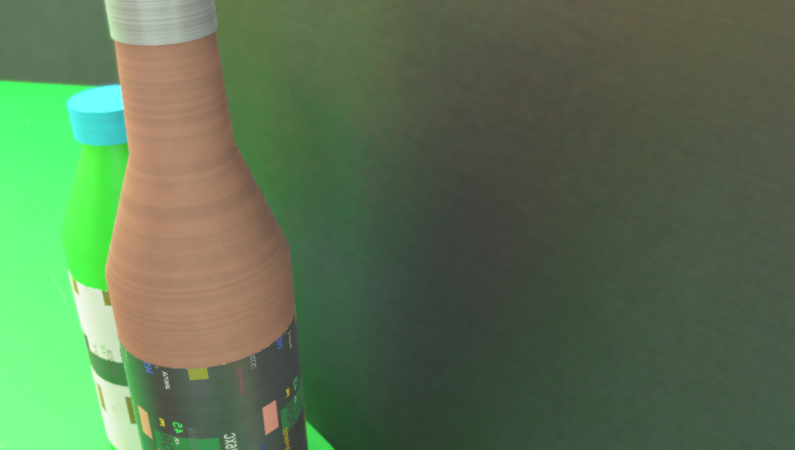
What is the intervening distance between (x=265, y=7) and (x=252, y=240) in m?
0.104

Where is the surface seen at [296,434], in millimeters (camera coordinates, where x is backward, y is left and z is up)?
(-306, 36, -75)

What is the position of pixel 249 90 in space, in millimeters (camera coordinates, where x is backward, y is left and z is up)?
(-354, 61, 56)

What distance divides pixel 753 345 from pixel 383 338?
162 mm

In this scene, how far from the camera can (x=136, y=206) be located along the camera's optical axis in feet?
0.837

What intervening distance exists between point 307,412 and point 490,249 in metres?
0.191

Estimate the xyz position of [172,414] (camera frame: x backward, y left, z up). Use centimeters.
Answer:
(-27.7, 7.3, -6.2)

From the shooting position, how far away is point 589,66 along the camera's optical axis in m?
0.200

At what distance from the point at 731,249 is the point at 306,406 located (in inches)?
10.48

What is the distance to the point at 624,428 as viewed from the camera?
0.750 feet

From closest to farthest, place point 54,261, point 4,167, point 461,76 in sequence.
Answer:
point 461,76 → point 54,261 → point 4,167

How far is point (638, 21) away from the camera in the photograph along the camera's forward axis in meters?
0.185

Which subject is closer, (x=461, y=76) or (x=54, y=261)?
(x=461, y=76)

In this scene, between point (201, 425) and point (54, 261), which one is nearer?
point (201, 425)

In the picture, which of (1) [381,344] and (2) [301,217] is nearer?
(1) [381,344]

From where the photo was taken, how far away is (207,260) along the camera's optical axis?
255 millimetres

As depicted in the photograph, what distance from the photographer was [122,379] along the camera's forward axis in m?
0.353

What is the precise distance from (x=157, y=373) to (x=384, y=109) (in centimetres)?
11.2

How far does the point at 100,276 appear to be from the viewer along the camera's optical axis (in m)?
0.329

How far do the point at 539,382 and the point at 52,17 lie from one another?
0.744 m

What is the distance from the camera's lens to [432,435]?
0.316 metres

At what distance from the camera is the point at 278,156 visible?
350mm

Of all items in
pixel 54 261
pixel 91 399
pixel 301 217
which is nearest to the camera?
pixel 301 217
